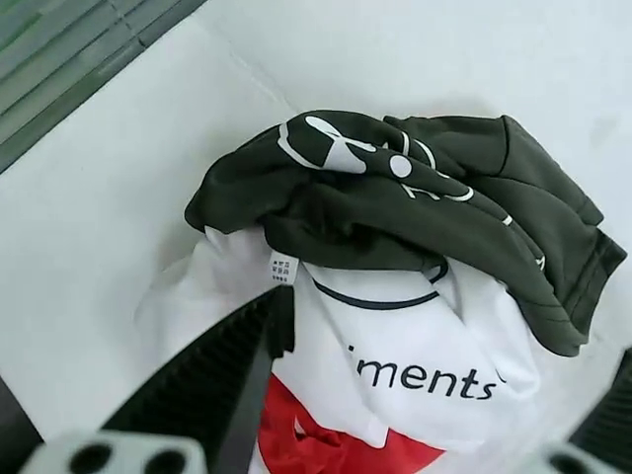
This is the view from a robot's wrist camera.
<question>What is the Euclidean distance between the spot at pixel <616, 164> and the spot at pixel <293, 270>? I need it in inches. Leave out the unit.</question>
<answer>10.2</answer>
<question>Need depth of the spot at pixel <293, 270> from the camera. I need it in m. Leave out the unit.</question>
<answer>0.205</answer>
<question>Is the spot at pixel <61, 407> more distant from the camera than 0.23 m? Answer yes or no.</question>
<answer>yes</answer>
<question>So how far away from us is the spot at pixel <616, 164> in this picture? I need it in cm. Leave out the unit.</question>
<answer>31.8</answer>
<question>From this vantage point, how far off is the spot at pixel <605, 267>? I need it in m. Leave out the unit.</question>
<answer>0.285</answer>
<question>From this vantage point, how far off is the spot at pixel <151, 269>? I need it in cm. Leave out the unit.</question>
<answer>33.0</answer>
